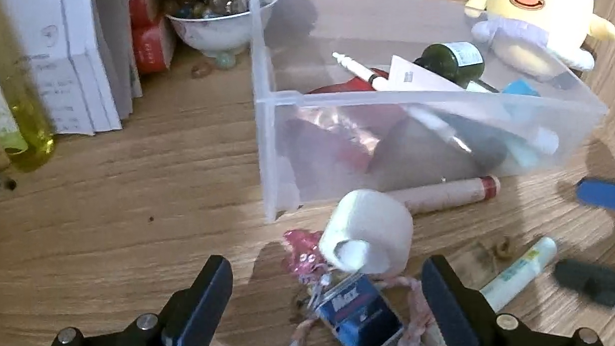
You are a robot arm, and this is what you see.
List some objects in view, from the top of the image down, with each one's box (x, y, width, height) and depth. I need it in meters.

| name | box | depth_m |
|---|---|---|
| red box | [132, 15, 44, 59] | 0.205 |
| dark green bottle | [414, 42, 70, 47] | 0.229 |
| white tape roll | [319, 190, 94, 86] | 0.123 |
| white green tube | [481, 237, 77, 76] | 0.133 |

